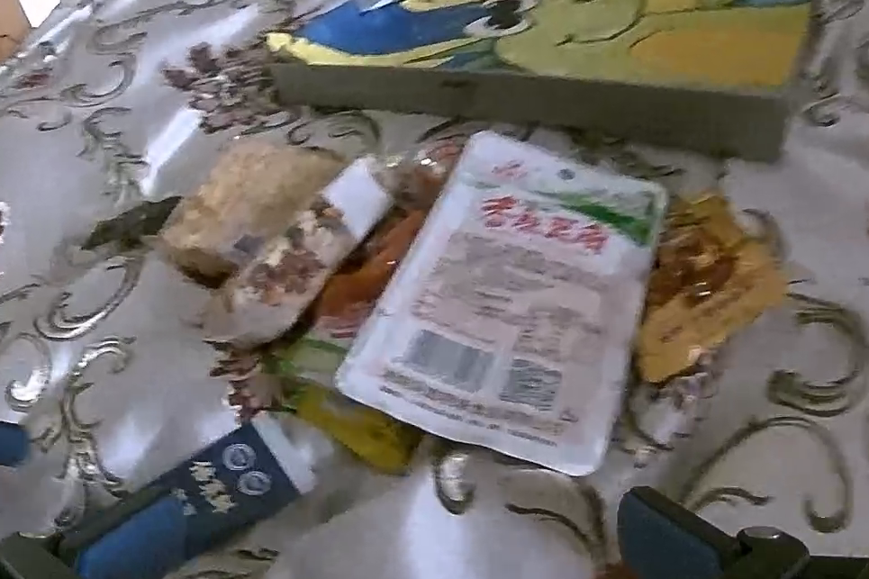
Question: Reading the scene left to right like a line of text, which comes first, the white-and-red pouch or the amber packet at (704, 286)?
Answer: The white-and-red pouch

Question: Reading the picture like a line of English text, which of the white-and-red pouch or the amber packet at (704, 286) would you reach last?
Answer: The amber packet

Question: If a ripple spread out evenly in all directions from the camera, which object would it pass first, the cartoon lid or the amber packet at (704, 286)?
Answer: The amber packet

